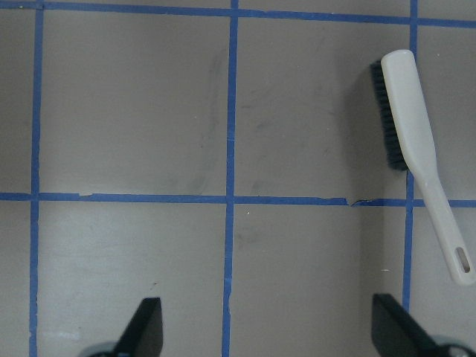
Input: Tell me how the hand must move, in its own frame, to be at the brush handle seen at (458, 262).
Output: Right by 0.221 m / down by 0.052 m / forward by 0.206 m
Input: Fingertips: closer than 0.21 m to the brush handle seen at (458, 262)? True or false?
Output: False
